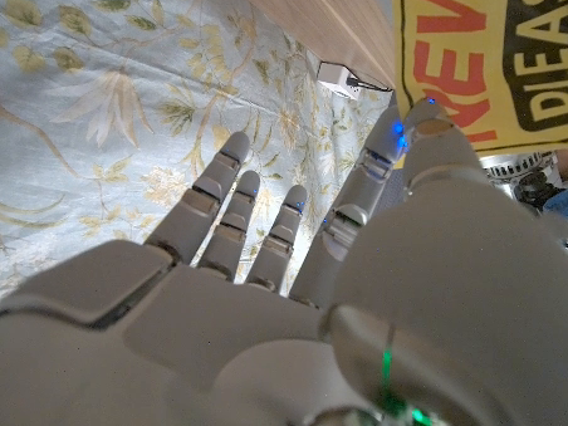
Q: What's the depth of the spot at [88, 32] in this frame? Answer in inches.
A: Approximately 13.9 in.
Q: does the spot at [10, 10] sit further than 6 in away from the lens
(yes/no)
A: yes
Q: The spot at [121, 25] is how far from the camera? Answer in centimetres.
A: Close to 37.5 cm.
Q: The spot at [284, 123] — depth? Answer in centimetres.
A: The spot at [284, 123] sits about 64.5 cm away.
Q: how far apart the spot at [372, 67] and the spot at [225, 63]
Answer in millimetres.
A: That's roughly 374 mm.
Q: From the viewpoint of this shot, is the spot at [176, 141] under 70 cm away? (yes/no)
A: yes
